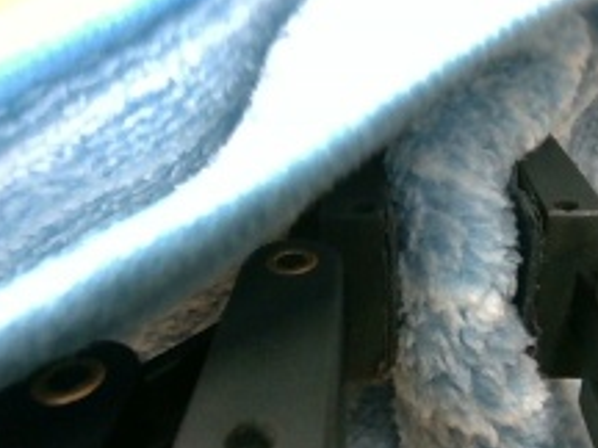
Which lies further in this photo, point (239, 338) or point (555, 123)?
point (555, 123)

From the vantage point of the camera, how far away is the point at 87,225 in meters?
0.083

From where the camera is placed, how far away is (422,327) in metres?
0.082

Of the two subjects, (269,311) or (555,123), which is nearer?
(269,311)

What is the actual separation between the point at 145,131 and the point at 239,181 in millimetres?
14

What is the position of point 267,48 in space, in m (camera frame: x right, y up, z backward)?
(-0.004, 0.024, -0.081)

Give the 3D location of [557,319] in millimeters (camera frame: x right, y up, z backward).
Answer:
(35, -13, -78)

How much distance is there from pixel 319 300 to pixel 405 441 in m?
0.031

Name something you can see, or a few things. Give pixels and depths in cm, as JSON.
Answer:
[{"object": "fluffy blue microfibre cloth", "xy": [225, 114], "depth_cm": 8.3}]

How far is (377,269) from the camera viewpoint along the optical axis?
7.9 centimetres

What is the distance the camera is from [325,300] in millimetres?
69

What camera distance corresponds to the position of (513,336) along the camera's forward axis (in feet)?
0.260

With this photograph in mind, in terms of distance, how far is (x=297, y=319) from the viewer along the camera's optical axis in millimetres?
66

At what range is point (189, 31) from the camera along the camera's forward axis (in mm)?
76

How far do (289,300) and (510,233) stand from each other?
0.033m

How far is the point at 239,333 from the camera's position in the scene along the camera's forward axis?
6.5 centimetres

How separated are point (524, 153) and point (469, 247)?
0.018m
